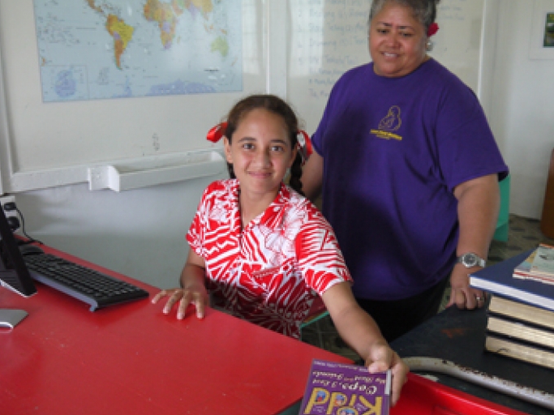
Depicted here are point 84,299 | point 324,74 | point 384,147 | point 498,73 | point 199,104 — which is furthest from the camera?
point 498,73

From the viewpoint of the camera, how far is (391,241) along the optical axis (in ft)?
5.58

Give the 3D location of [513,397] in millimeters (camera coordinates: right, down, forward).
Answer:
(414, 334, 983)

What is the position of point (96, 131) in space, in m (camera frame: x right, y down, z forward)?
(-0.75, -0.31, 2.38)

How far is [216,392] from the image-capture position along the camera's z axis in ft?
3.07

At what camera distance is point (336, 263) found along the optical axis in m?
1.27

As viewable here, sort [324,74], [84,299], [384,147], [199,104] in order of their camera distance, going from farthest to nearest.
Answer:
[324,74], [199,104], [384,147], [84,299]

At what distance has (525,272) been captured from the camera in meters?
1.14

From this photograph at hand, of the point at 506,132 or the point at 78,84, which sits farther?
the point at 506,132

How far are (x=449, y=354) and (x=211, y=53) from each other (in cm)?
198

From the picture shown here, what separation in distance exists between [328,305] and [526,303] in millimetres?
397

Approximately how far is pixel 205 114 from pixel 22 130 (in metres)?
0.88

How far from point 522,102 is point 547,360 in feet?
15.5

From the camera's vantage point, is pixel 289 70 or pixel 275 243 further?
pixel 289 70

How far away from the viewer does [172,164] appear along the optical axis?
8.73 ft

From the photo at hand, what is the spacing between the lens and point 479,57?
4.73m

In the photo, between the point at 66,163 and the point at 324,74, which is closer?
the point at 66,163

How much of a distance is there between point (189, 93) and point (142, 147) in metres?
0.35

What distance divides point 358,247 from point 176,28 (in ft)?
4.60

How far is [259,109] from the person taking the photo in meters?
1.40

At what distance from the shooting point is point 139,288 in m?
1.41

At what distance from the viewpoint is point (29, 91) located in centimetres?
215

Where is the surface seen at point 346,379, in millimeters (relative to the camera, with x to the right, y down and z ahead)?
(113, 278, 909)
